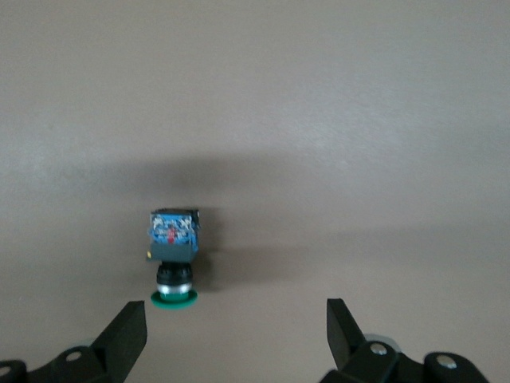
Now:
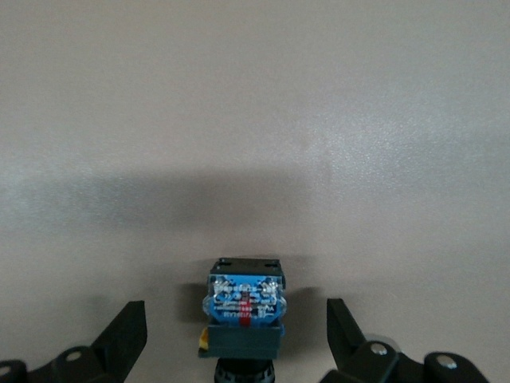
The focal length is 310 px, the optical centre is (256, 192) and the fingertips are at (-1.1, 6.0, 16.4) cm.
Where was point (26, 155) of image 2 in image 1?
[45, 143]
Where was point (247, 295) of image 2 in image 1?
[171, 226]
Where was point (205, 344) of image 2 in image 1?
[149, 254]
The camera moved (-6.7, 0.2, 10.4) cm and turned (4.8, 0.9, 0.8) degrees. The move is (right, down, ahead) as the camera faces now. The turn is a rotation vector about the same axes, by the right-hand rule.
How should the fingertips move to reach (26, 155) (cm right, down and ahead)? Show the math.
Same point in image 1: (45, 143)
Lens distortion: small
With the camera's turn undone = (45, 143) rotated by (-4.8, -0.9, -0.8) degrees = (39, 172)
Disparity in y = 172 - 155 = 17 px
Pixels from centre = 172 - 192 = -20 px
Depth = (focal length · move down - pixels from centre · move ahead) / disparity = (310 · 0.2 - (-20) · 10.4) / 17 = (62 - (-208)) / 17 = 270 / 17 = 15.9 cm
Right of the camera ≈ -12.0 cm
Down from the camera ≈ -2.0 cm
Offset = (right, down, depth) - fingertips = (-12.0, -2.0, 15.9) - (-1.1, 6.0, 16.4) = (-10.9, -8.0, -0.5) cm
Between the fingers? no
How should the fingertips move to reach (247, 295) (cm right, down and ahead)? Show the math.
Same point in image 1: (171, 226)
Lens distortion: small
With the camera's turn undone = (171, 226) rotated by (-4.8, -0.9, -0.8) degrees = (165, 254)
Disparity in x = 165 - 247 = -82 px
Pixels from centre = 165 - 256 = -91 px
Depth = (focal length · move right - pixels from centre · move ahead) / disparity = (310 · (-6.7) - (-91) · 10.4) / (-82) = (-2077 - (-946.4)) / (-82) = -1130.6 / (-82) = 13.8 cm
Right of the camera = (x - centre x) · depth / focal length = (247 - 256) · 13.8 / 310 = -0.4 cm
Down from the camera = (y - centre y) · depth / focal length = (295 - 192) · 13.8 / 310 = 4.6 cm
Offset = (right, down, depth) - fingertips = (-0.4, 4.6, 13.8) - (-1.1, 6.0, 16.4) = (0.7, -1.4, -2.6) cm
Between the fingers? maybe
